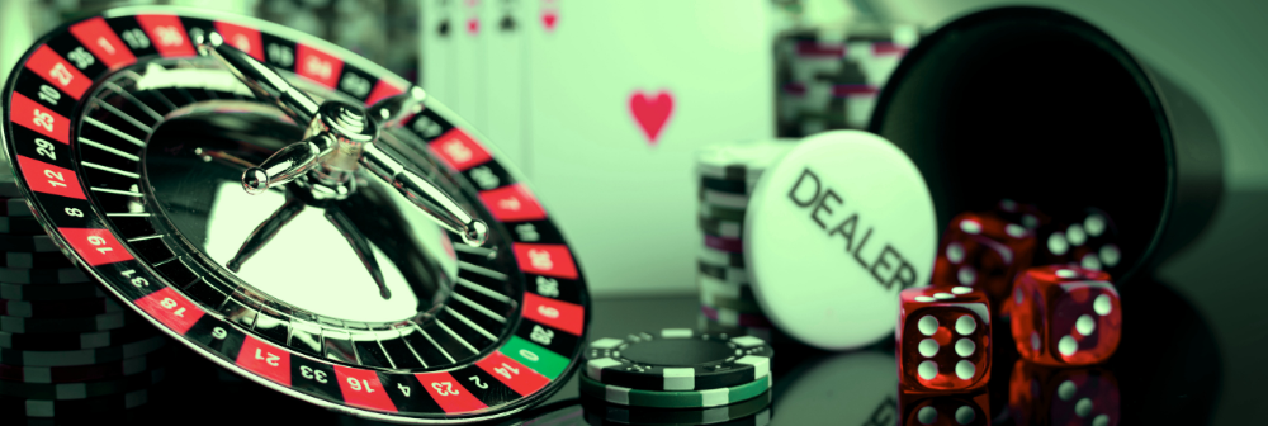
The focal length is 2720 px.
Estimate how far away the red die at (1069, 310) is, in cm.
53.1
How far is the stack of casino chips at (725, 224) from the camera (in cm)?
54.9
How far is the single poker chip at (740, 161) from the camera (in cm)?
55.1
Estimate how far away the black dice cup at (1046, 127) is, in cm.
60.4
